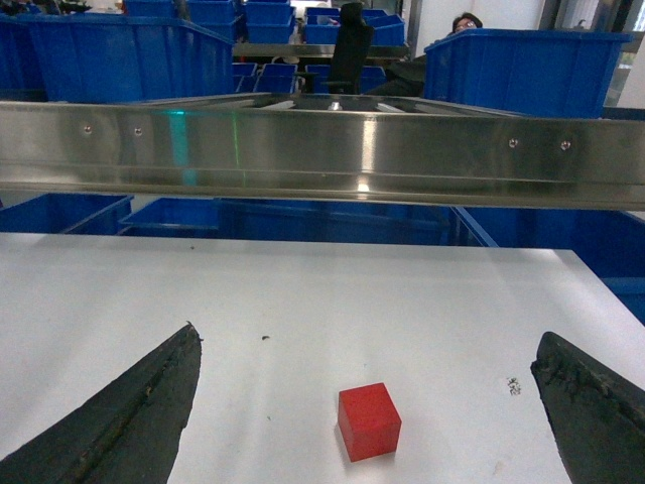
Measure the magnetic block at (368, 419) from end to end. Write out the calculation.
True size: about 4.7 cm
Edges: (361, 388), (378, 456)
Size in pixels = sqrt((378 - 361)^2 + (456 - 388)^2) = 70 px
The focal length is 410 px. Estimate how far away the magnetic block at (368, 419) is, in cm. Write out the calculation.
Distance = focal length * true size / size in pixels = 410 * 4.7 / 70 = 27.5 cm
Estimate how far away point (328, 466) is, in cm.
27.8
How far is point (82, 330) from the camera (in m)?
0.394
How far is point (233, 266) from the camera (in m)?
0.492
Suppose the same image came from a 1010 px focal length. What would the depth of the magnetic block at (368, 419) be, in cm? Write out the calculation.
Distance = focal length * true size / size in pixels = 1010 * 4.7 / 70 = 67.8 cm
